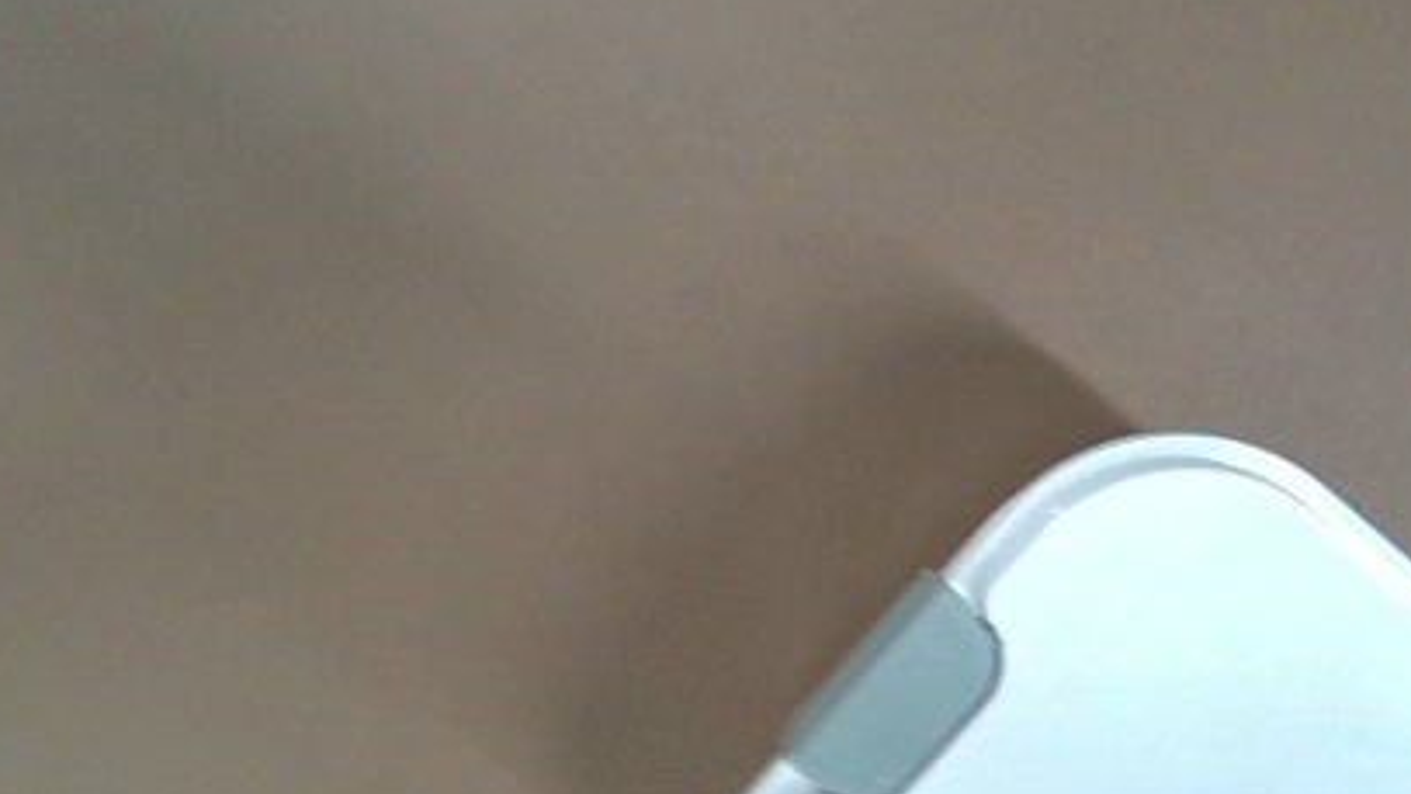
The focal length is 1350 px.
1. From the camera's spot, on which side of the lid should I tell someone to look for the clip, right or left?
Left.
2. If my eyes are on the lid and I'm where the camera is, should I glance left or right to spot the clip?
Left.
